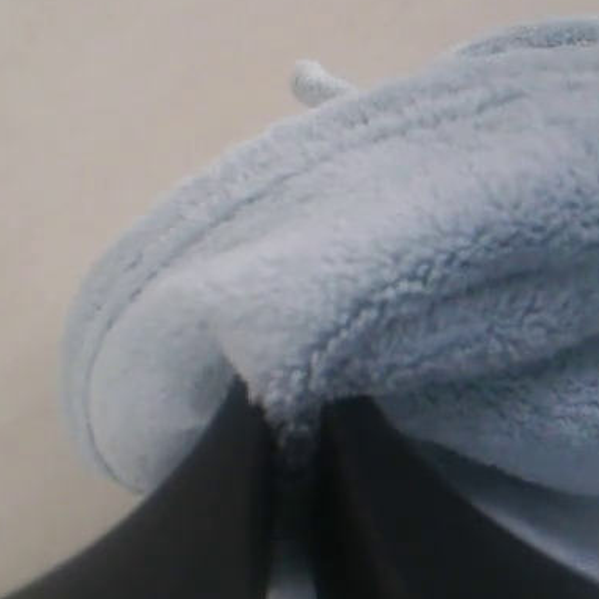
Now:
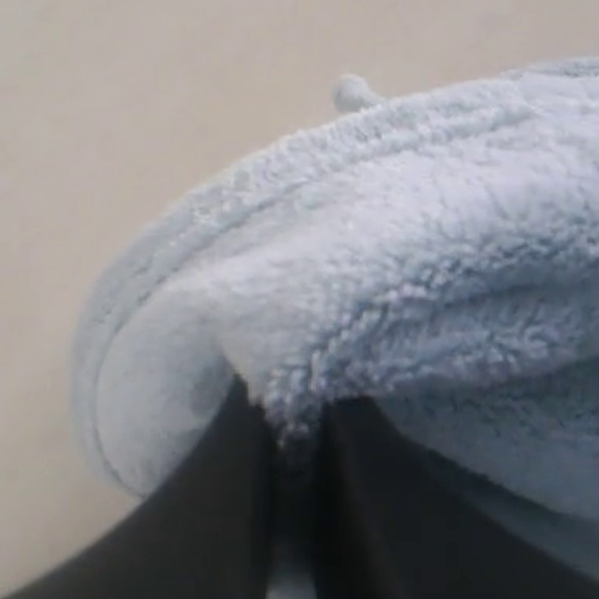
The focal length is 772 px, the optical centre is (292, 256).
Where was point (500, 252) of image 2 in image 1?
[495, 242]
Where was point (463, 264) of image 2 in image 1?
[458, 257]
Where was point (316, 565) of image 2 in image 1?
on the gripper
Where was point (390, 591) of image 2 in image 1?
on the gripper
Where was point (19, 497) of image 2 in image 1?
[16, 493]
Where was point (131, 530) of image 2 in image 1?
on the gripper
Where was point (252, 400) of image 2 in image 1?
on the gripper
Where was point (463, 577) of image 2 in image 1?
on the gripper
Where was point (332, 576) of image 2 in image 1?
on the gripper
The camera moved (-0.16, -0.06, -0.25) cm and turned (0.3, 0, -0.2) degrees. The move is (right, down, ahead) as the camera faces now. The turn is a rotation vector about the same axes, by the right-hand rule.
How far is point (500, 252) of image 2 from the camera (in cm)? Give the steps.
Match in image 1: (495, 242)
Lens distortion: small
Corrected for the turn = (495, 242) rotated by (-0.3, 0, 0.2) degrees = (495, 247)
Shift in x = 495 − 500 = -5 px, too small to triangulate
Depth ≈ 10.7 cm
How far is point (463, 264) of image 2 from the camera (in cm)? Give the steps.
Match in image 1: (458, 257)
Lens distortion: small
Corrected for the turn = (458, 257) rotated by (-0.3, 0, 0.2) degrees = (458, 262)
Shift in x = 458 − 463 = -5 px, too small to triangulate
Depth ≈ 10.7 cm
